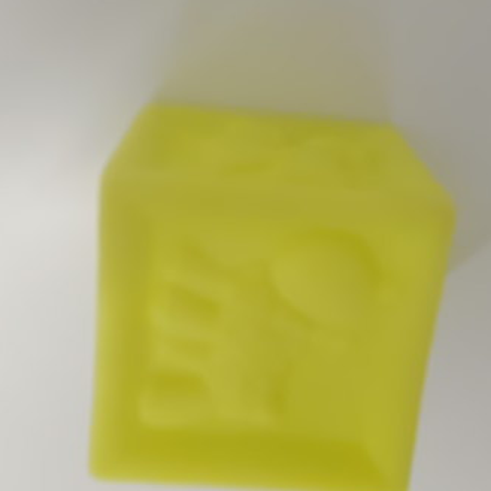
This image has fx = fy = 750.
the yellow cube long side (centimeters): 7
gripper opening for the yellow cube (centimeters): 5
